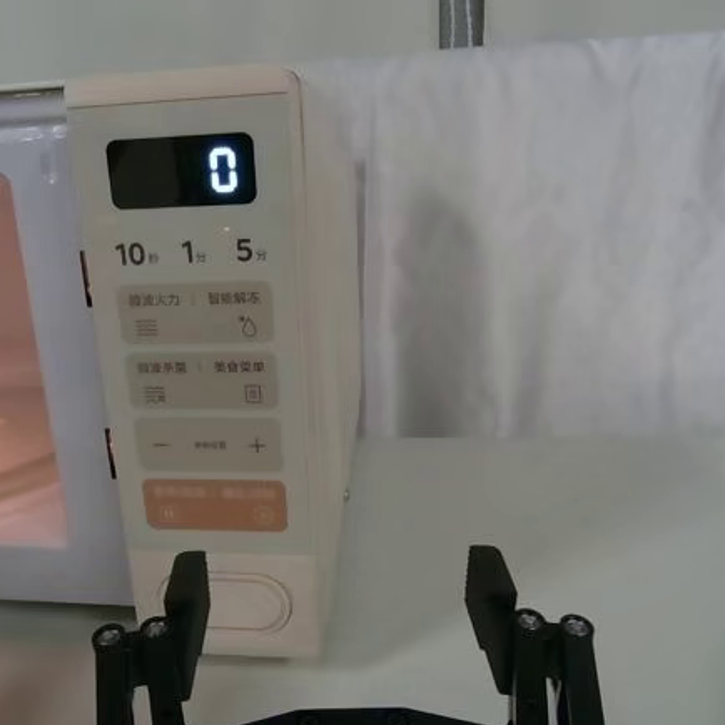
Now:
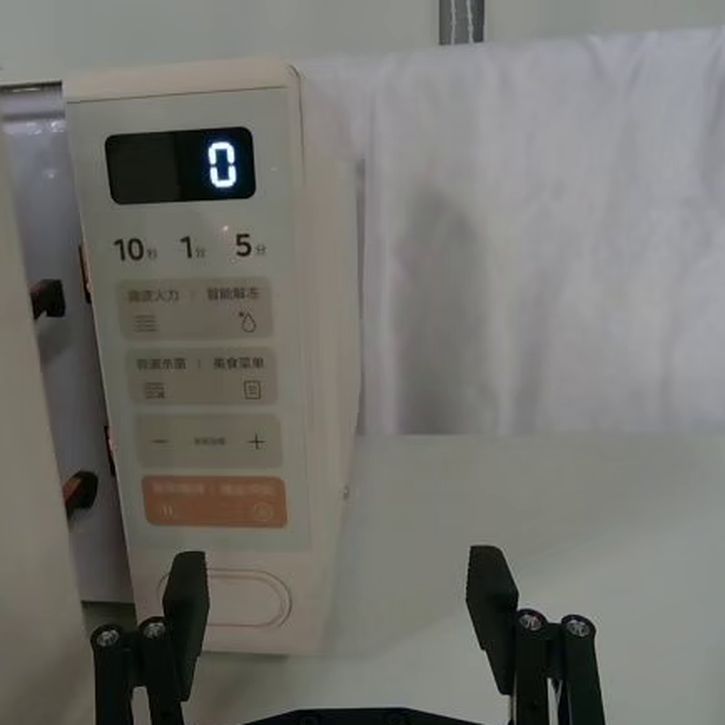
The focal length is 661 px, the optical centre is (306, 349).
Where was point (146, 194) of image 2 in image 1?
[147, 199]
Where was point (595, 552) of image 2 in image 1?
[595, 555]
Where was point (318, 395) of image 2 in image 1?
[318, 398]
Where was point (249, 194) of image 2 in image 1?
[250, 199]
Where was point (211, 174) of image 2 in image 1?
[212, 179]
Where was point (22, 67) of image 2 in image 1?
[24, 70]
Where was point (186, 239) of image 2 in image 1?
[187, 244]
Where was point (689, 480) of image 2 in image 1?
[688, 483]
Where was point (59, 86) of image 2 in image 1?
[60, 91]
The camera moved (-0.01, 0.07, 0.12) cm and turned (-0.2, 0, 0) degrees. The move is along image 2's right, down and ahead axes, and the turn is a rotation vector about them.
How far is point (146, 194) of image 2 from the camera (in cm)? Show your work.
Same point in image 1: (147, 199)
Lens distortion: small
With the camera's turn undone = (147, 199) rotated by (0.2, 0, 0) degrees = (147, 197)
Disparity in y = 197 - 194 = 3 px, too small to triangulate
Depth ~ 22.8 cm
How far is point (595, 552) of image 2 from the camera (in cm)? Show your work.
Same point in image 1: (595, 555)
Lens distortion: small
With the camera's turn undone = (595, 555) rotated by (0.2, 0, 0) degrees = (595, 552)
Disparity in x = 595 - 595 = 0 px, too small to triangulate
Depth ~ 36.5 cm
